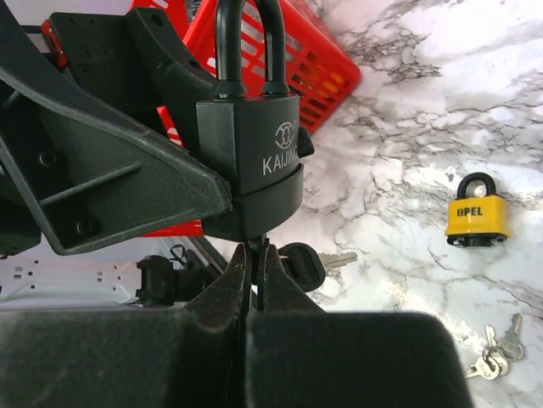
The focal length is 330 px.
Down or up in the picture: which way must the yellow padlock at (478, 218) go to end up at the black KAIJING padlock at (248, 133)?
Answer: up
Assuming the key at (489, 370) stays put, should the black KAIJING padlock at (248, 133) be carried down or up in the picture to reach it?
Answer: down
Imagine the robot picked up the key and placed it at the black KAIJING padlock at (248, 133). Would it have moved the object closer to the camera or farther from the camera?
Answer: closer
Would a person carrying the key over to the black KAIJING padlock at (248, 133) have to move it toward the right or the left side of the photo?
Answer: left
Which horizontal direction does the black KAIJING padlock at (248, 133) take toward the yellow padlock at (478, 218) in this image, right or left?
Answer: right
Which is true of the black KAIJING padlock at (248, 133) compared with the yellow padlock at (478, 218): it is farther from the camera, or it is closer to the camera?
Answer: closer
